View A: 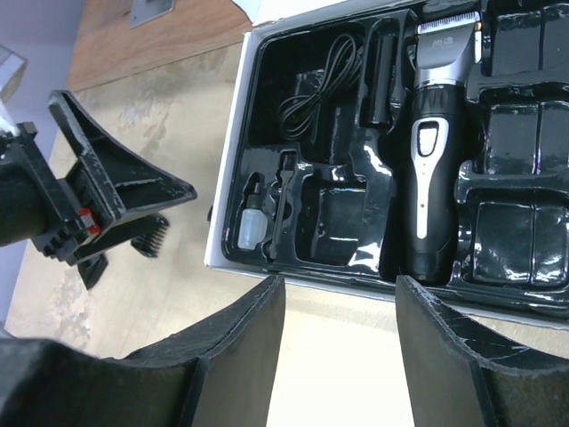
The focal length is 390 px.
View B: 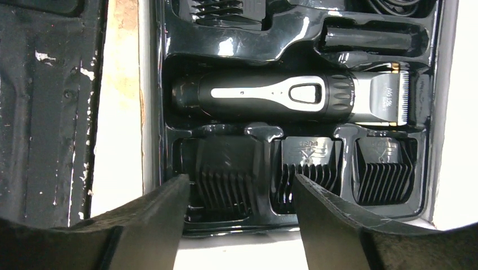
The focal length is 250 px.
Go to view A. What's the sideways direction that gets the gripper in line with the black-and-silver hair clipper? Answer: Right.
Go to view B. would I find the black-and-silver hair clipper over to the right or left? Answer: Right.
